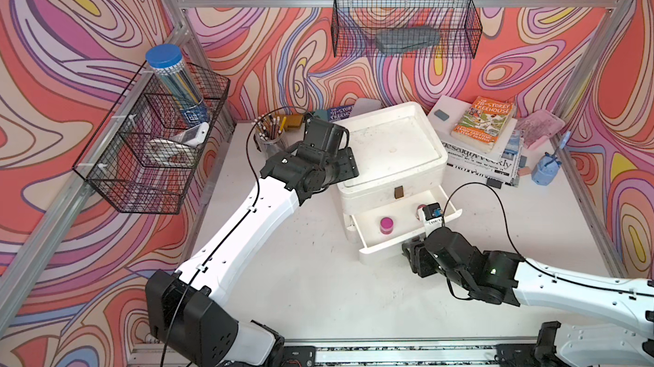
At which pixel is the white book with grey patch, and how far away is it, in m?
(444, 114), 1.117 m
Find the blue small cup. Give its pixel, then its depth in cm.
(545, 166), 100.2 cm
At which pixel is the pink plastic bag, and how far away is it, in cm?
(534, 127), 119.3 cm
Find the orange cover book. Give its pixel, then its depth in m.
(483, 122), 1.050 m
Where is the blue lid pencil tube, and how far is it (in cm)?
(167, 61), 70.0 cm
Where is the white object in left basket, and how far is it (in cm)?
(180, 149), 72.1 cm
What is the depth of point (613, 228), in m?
0.979
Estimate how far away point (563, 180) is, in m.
1.072
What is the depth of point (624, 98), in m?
0.907
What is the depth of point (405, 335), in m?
0.794
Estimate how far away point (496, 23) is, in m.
0.985
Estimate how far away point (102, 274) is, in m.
0.694
